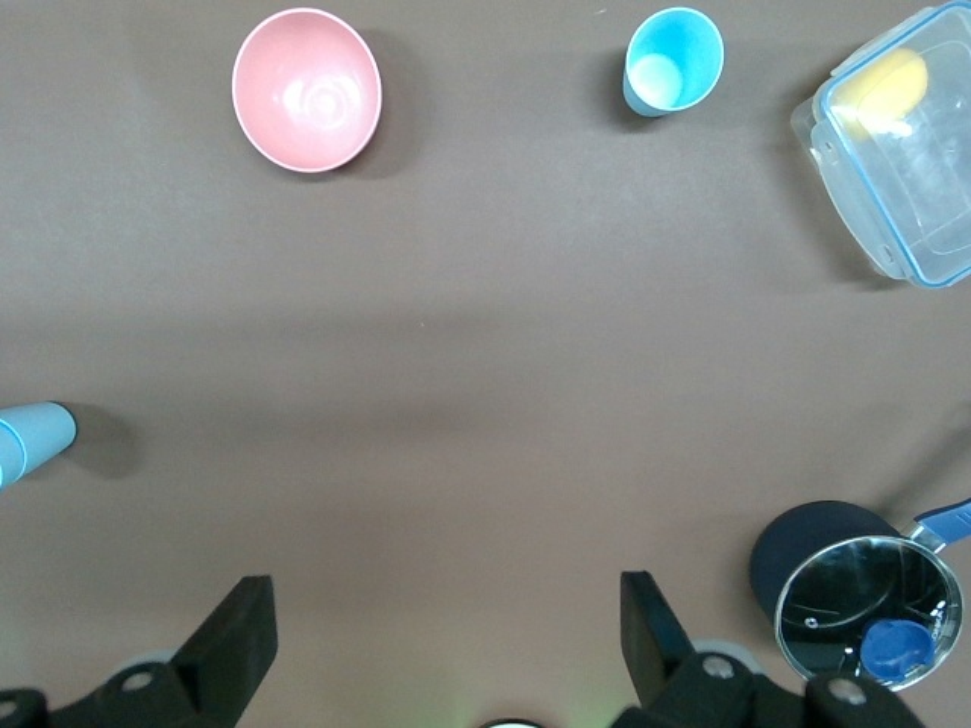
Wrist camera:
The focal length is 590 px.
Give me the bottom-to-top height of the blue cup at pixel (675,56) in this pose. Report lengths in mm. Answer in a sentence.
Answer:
I'd say 58 millimetres.
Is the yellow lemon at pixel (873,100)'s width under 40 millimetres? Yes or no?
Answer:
no
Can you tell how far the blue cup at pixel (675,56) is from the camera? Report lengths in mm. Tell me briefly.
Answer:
Around 522 millimetres.
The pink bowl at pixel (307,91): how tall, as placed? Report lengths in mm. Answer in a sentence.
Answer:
I'd say 49 millimetres.
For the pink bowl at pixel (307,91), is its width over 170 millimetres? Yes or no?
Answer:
no
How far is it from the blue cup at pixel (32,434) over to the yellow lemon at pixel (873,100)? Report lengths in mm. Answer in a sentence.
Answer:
That's roughly 832 millimetres.
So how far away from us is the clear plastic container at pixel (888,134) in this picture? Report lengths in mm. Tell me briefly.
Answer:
About 487 millimetres from the camera.
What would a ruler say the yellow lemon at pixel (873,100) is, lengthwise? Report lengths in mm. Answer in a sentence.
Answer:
It's about 83 millimetres long.
